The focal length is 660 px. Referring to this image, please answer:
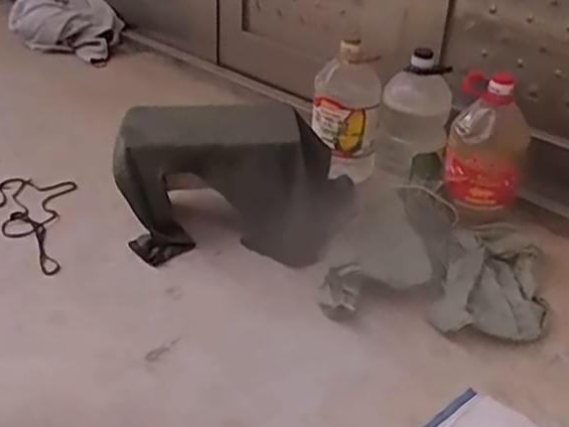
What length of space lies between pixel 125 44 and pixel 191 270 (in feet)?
3.834

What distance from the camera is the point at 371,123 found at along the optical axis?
149.7 cm

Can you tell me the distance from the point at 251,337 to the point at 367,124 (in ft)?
1.969

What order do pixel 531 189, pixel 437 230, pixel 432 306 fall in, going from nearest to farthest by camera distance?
pixel 432 306 < pixel 437 230 < pixel 531 189

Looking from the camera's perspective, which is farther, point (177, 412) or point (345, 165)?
point (345, 165)

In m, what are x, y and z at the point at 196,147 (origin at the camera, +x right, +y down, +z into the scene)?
(-0.172, -0.129, 1.304)

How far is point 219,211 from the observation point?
1.398 m

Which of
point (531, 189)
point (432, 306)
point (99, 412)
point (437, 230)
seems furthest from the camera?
point (531, 189)

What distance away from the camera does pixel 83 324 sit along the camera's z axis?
1.198 metres

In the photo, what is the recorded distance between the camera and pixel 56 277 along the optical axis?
128.3cm

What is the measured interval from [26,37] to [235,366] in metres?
1.582

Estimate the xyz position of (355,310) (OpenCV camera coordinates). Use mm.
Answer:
(125, 169, 1153)

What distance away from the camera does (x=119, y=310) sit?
121.4 cm

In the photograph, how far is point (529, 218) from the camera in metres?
1.382

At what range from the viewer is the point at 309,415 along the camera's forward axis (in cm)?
100.2

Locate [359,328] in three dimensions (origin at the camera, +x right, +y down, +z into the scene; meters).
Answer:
(0.129, 0.196, 1.131)

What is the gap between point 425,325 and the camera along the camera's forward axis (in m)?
1.126

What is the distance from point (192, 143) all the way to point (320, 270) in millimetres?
356

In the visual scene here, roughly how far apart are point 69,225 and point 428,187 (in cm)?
74.8

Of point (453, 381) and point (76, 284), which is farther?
point (76, 284)

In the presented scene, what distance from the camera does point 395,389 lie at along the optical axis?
1.040 metres

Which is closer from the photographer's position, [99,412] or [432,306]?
[99,412]

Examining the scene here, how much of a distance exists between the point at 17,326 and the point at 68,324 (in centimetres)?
8.6
